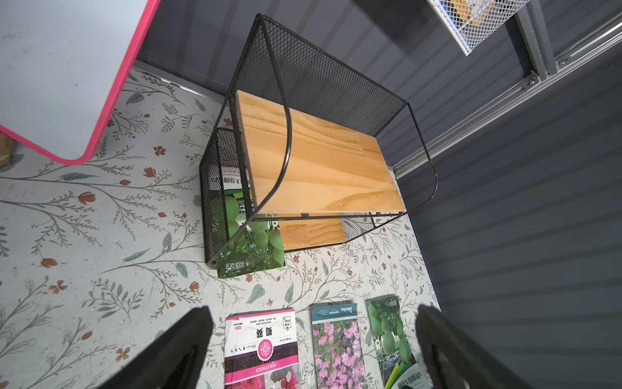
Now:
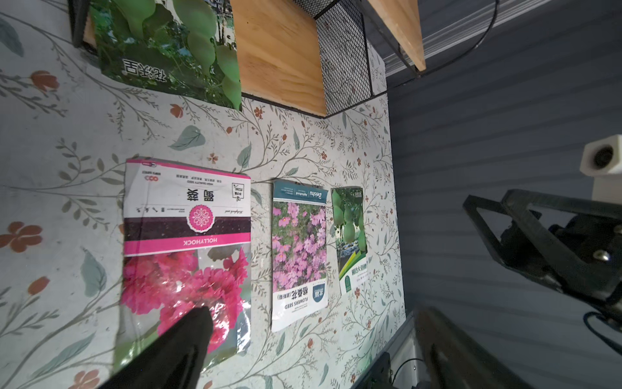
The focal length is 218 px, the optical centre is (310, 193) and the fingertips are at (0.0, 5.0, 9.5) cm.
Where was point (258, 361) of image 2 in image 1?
out of view
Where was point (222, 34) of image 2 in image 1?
[271, 223]
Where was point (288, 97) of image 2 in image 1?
[314, 241]
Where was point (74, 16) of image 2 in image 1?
[207, 249]
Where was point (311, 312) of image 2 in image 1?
out of view
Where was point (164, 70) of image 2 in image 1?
[243, 261]
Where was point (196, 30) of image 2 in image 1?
[258, 229]
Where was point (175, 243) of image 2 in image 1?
[251, 371]
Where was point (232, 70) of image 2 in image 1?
[278, 242]
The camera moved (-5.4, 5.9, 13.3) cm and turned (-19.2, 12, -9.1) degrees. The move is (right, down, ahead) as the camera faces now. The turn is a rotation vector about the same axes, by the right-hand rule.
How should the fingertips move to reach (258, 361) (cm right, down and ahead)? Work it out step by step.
Match in image 1: out of view, so can't triangulate
Depth by eye ≈ 24.0 cm
Right of the camera ≈ -5.7 cm
Down from the camera ≈ 17.3 cm
From the fingertips = (right, down, depth) - fingertips = (-5.7, 17.3, 24.0) - (0.0, 5.0, 9.5) = (-5.7, 12.3, 14.5) cm
Between the fingers? no
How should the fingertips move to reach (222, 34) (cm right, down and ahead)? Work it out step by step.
Match in image 1: (271, 223)
Lens distortion: small, but non-square pixels can throw off triangulation
Depth by eye ≈ 22.5 cm
Right of the camera ≈ -9.1 cm
Down from the camera ≈ -15.4 cm
From the fingertips = (right, down, depth) - fingertips = (-9.1, -15.4, 22.5) - (0.0, 5.0, 9.5) = (-9.1, -20.4, 13.0) cm
Between the fingers? no
